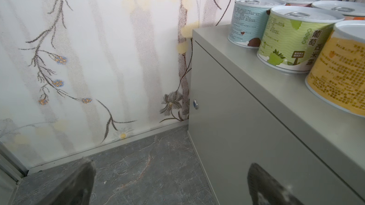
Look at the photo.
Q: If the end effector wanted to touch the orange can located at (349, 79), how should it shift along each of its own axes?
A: right 16.4 cm, up 2.5 cm, forward 6.2 cm
